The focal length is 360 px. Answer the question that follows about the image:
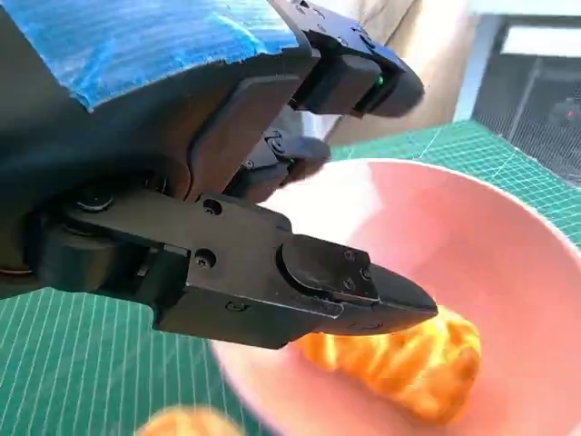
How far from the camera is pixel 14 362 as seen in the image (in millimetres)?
271

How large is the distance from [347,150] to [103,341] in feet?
1.114

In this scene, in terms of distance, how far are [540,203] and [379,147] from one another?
7.41 inches

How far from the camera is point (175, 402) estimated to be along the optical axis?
0.240 meters

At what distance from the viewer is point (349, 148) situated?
46.2cm

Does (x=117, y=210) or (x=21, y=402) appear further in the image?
(x=21, y=402)

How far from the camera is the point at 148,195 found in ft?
0.217

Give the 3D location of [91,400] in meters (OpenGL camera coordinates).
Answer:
(-0.138, -0.126, -0.246)

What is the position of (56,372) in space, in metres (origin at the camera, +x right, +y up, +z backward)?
(-0.173, -0.114, -0.262)

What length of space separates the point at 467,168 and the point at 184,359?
35.3 cm

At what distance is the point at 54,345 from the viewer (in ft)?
0.915

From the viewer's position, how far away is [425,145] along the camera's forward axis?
453 millimetres

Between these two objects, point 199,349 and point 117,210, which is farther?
point 199,349

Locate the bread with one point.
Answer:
(408, 359)

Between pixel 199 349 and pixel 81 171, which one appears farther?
pixel 199 349

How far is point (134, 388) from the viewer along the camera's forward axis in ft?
0.819

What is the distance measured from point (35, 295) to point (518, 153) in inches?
20.92

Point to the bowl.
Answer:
(490,246)

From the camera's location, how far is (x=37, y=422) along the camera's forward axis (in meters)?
0.237
